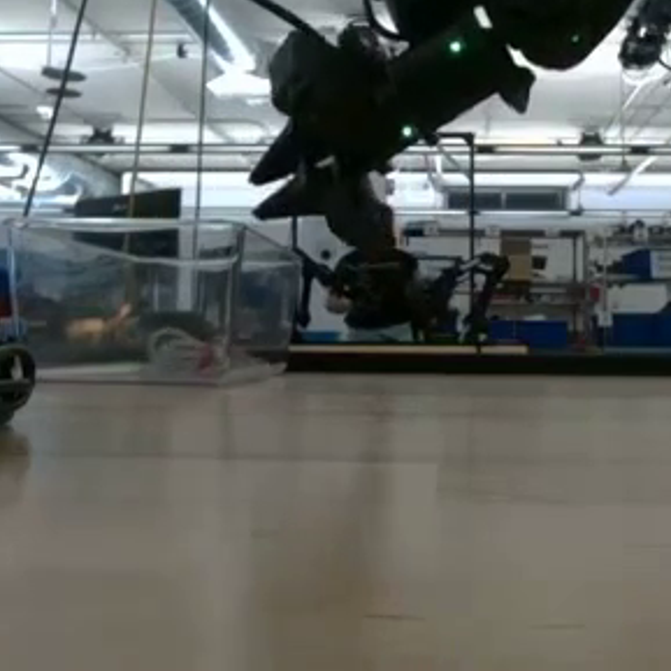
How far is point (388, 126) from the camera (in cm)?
50.6
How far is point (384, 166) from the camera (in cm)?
54.0
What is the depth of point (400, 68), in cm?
49.5
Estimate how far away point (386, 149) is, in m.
0.521
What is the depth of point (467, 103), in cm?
50.3
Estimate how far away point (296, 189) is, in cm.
52.7
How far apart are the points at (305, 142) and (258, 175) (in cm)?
4.5
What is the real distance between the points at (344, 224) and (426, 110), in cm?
9.5
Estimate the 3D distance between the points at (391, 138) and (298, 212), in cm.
9.6
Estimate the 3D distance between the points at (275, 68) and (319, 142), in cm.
9.7
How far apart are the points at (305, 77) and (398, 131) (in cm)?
7.7
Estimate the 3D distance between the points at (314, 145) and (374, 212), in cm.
11.4
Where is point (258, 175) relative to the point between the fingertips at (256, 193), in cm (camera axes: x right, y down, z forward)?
0.0, -1.5, 0.7
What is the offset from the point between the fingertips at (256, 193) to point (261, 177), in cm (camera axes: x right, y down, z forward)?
0.1, -1.3, 1.0
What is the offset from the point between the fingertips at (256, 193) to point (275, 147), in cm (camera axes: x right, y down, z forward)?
1.6, -3.4, -0.8
